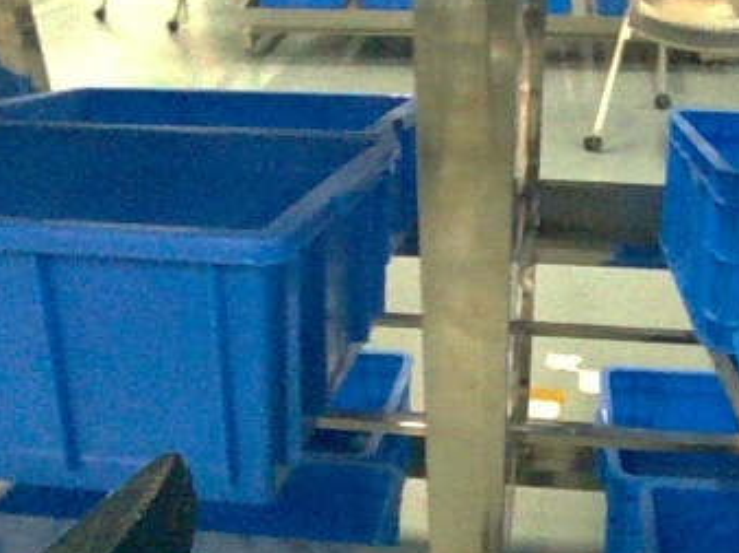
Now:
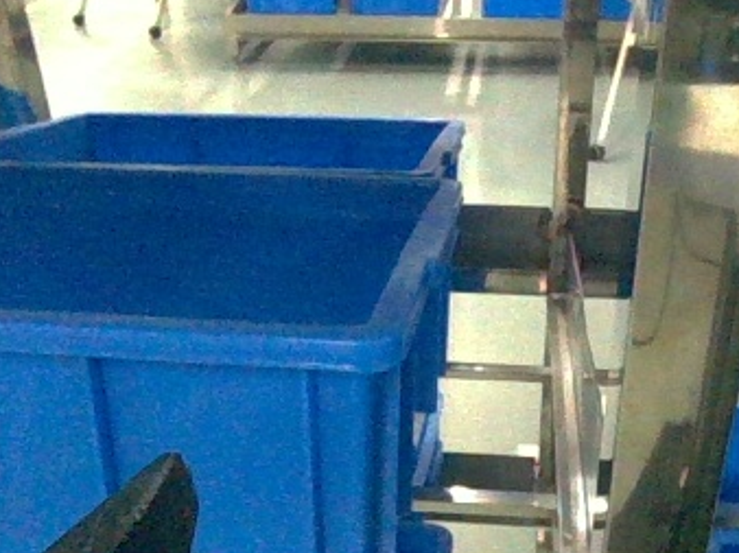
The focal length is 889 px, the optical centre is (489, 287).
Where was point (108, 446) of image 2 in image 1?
[53, 330]
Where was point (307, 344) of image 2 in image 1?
[208, 239]
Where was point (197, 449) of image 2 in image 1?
[125, 332]
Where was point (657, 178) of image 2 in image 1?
[425, 78]
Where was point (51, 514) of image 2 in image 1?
[8, 389]
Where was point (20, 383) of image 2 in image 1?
out of view
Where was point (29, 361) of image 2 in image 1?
out of view
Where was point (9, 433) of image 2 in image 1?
out of view
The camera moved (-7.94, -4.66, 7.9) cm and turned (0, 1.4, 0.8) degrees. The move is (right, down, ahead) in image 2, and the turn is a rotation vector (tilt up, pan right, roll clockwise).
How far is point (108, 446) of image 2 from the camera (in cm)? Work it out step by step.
In image 1: (53, 330)
Lens distortion: small
With the camera's turn undone = (53, 330) rotated by (0, -1.4, -0.8) degrees = (26, 337)
Shift in y = 337 - 446 = -109 px
Pixels from centre = 337 - 287 = 50 px
Depth = (focal length × move down - pixels from centre × move ahead) / shift = (889 × (-4.66) - 50 × 7.9) / (-109) = (-4142.74 - 395) / (-109) = -4537.74 / (-109) = 41.6 cm
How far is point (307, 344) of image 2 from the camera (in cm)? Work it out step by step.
In image 1: (208, 239)
Lens distortion: small
With the camera's turn undone = (208, 239) rotated by (0, -1.4, -0.8) degrees = (183, 243)
Shift in x = 183 - 307 = -124 px
Pixels from centre = 183 - 489 = -306 px
Depth = (focal length × move right - pixels from centre × move ahead) / shift = (889 × (-7.94) - (-306) × 7.9) / (-124) = (-7058.66 - (-2417.4)) / (-124) = -4641.26 / (-124) = 37.4 cm
